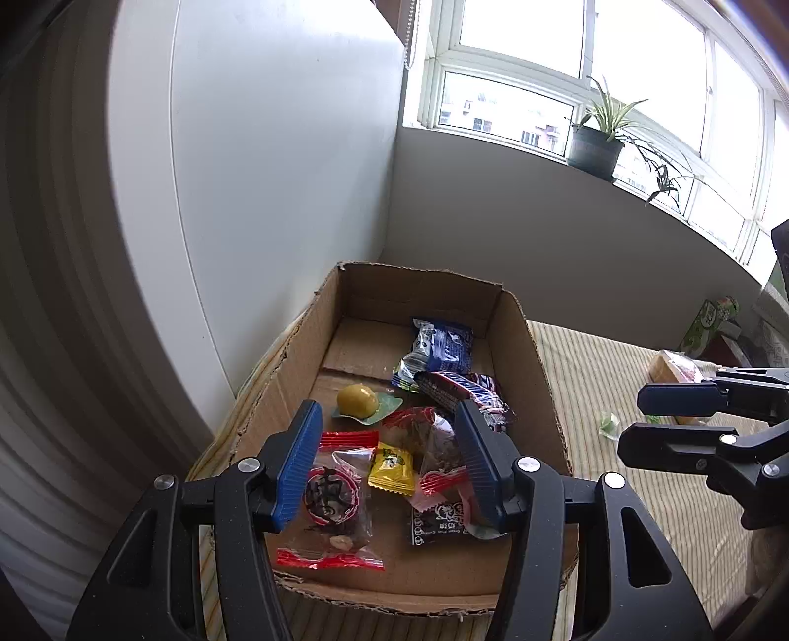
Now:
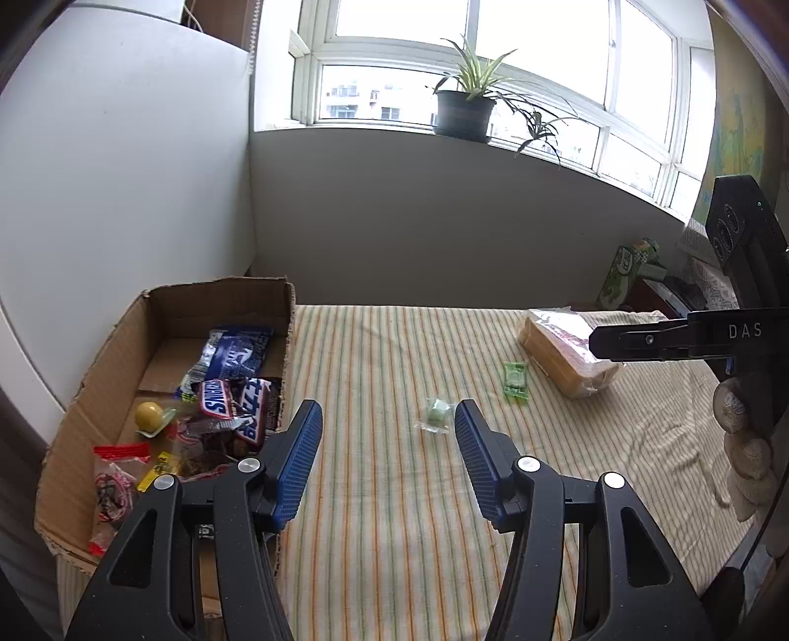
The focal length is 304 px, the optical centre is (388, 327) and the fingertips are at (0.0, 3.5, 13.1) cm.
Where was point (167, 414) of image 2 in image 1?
[388, 401]
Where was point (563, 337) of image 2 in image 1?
[685, 377]
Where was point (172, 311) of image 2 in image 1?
[364, 290]
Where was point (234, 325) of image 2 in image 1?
[435, 318]
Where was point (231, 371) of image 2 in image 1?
[450, 364]
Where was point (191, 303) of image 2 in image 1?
[392, 287]
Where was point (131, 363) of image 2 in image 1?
[321, 338]
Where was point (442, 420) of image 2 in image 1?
[613, 430]
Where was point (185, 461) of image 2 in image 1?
[424, 456]
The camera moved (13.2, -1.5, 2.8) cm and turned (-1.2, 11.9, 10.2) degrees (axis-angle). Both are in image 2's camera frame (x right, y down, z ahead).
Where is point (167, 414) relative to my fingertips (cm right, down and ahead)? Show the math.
In image 1: (388, 401)
Lens distortion: too large to triangulate
Estimated depth ≈ 18.0 cm
Right of the camera ≈ -16.9 cm
Down from the camera ≈ 6.6 cm
From the fingertips = (right, down, depth) - fingertips = (-16.9, 6.6, 18.0) - (0.0, 3.5, 13.1) = (-16.9, 3.1, 4.9) cm
Between the fingers? no
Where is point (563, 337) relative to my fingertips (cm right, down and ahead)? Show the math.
In image 1: (685, 377)
Lens distortion: too large to triangulate
Estimated depth ≈ 27.2 cm
Right of the camera ≈ 17.7 cm
Down from the camera ≈ 0.9 cm
From the fingertips = (right, down, depth) - fingertips = (17.7, 0.9, 27.2) - (0.0, 3.5, 13.1) = (17.7, -2.6, 14.1) cm
Between the fingers? no
